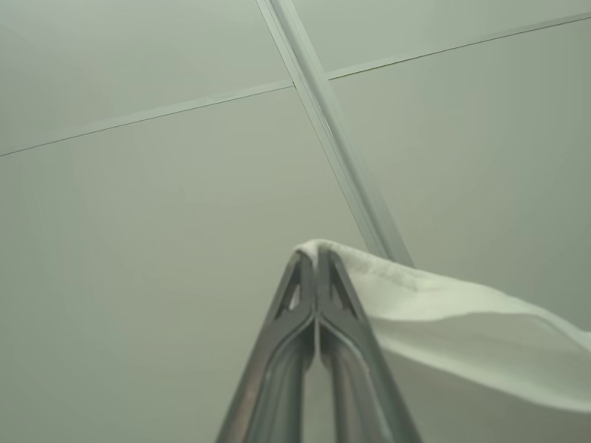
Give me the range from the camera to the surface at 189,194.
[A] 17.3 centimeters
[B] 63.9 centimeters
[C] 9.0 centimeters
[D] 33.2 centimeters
[B] 63.9 centimeters
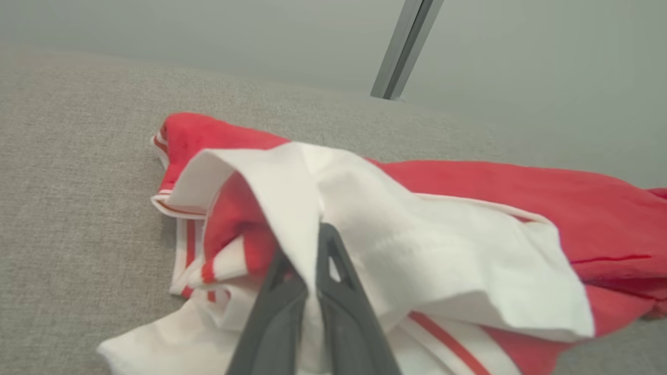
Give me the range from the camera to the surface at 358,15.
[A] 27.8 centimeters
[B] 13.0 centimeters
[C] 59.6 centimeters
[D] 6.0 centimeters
[C] 59.6 centimeters
